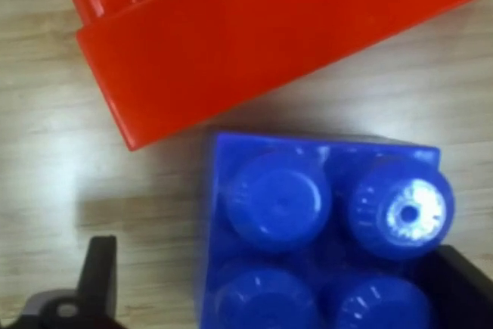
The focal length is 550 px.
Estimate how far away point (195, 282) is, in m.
0.20
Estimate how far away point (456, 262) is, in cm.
14.3
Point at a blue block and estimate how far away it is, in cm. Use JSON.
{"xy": [330, 210], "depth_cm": 14.2}
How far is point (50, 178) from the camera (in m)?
0.20
